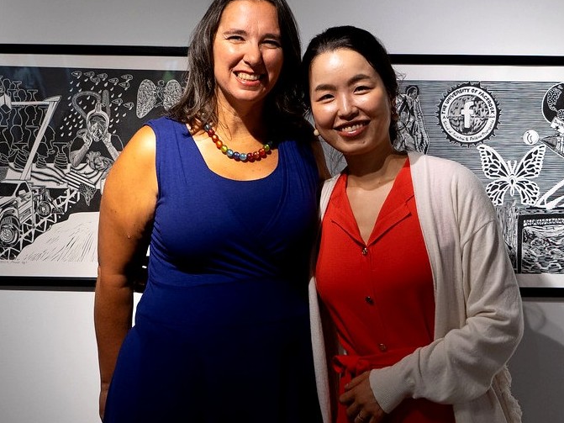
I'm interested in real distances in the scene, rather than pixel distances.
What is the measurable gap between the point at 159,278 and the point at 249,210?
0.81ft

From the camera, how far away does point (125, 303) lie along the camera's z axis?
4.82 ft

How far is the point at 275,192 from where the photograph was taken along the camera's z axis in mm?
1334

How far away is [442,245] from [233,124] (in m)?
0.51

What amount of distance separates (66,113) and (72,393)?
80cm

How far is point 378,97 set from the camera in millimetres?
1246

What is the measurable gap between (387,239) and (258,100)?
0.39 meters

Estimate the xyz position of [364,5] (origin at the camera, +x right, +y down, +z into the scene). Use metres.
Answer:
(0.23, -0.57, 1.81)

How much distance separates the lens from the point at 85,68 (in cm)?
183

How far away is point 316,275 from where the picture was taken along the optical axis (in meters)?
1.34

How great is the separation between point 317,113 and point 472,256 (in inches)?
15.8

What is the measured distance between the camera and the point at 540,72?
179cm

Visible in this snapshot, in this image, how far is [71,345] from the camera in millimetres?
1900

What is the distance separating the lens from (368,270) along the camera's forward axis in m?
1.24

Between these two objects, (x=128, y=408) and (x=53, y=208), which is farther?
(x=53, y=208)

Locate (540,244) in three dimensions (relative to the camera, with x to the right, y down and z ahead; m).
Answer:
(0.72, 0.09, 1.82)

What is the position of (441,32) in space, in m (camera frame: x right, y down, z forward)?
(0.44, -0.49, 1.80)

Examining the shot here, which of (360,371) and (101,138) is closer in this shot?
(360,371)

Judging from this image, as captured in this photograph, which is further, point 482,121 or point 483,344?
point 482,121

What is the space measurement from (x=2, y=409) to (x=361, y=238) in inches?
50.3

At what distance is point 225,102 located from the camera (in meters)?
1.40
